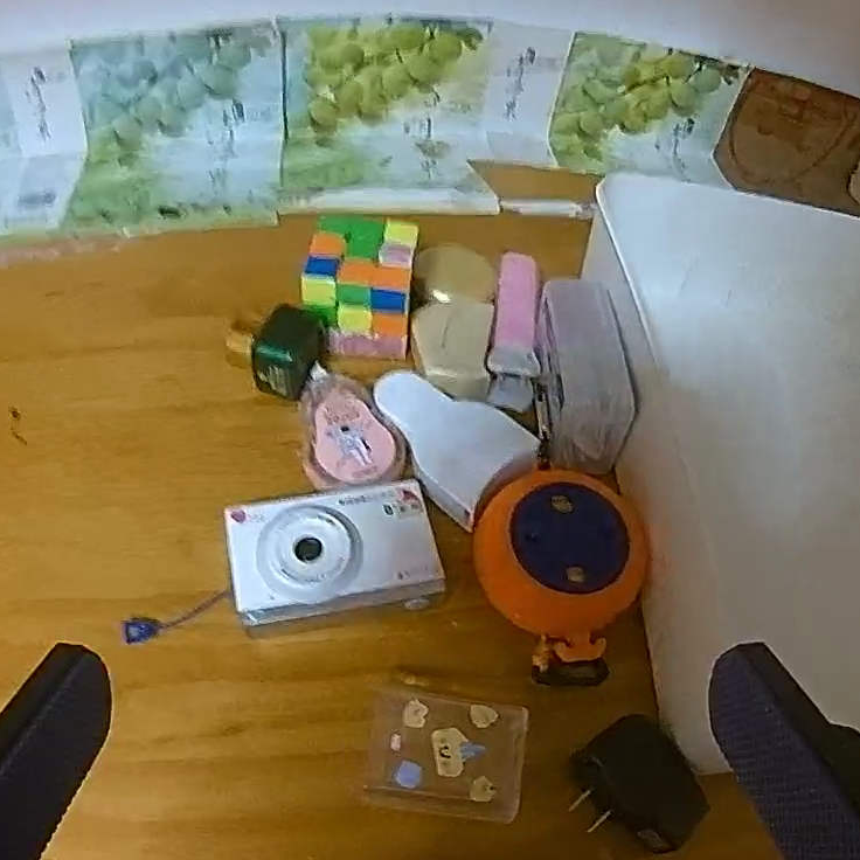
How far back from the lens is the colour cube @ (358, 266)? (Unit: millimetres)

376 mm

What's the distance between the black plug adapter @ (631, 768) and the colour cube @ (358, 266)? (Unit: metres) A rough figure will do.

0.28 m

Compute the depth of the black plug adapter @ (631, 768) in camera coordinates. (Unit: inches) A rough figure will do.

11 in

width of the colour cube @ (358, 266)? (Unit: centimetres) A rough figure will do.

6 cm

